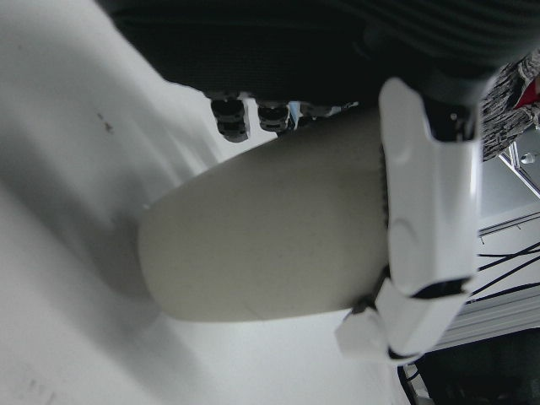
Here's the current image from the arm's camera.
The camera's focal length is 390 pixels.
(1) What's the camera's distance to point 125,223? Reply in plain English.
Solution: By my estimate, point 125,223 is 173 mm from the camera.
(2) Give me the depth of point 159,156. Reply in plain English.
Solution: The estimated depth of point 159,156 from the camera is 219 mm.
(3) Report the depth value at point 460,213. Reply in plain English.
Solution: Relative to the camera, point 460,213 sits at a depth of 80 mm.
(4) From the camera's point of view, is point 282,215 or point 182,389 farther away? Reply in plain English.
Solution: In terms of distance to the camera, between point 182,389 and point 282,215 the larger belongs to point 182,389.
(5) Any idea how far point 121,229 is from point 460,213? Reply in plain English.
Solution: As the crow flies, point 121,229 to point 460,213 is 137 mm.
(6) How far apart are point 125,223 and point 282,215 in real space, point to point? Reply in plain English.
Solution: The distance of point 125,223 from point 282,215 is about 91 mm.
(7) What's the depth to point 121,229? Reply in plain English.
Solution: The estimated depth of point 121,229 from the camera is 169 mm.
